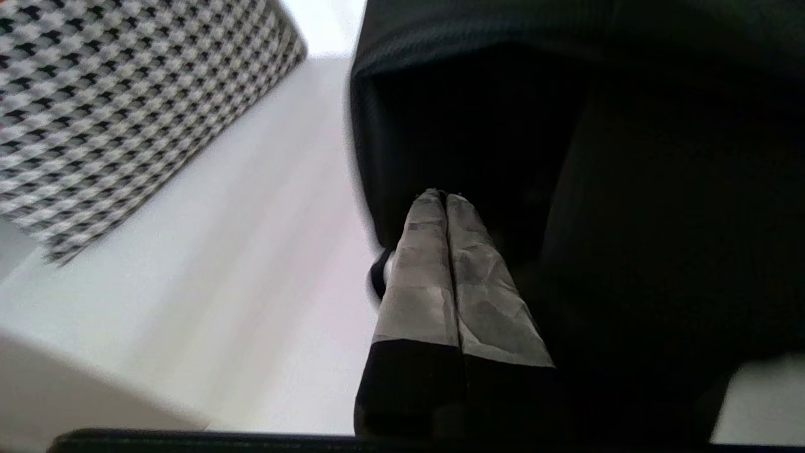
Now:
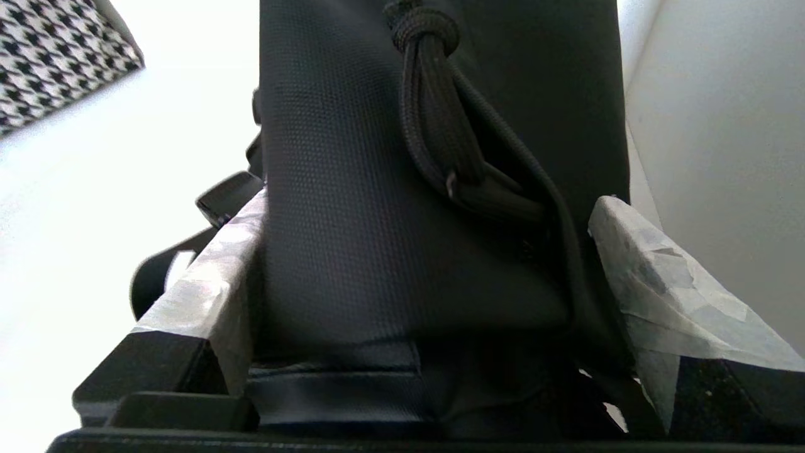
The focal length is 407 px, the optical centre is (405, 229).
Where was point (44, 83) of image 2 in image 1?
[243, 87]
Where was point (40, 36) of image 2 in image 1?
[242, 47]
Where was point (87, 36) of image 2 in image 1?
[270, 39]
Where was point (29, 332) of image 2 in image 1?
[279, 290]
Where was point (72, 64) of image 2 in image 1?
[259, 68]
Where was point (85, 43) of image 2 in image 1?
[269, 45]
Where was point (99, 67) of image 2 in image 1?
[277, 65]
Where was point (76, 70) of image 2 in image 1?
[263, 72]
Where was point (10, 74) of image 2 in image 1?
[225, 84]
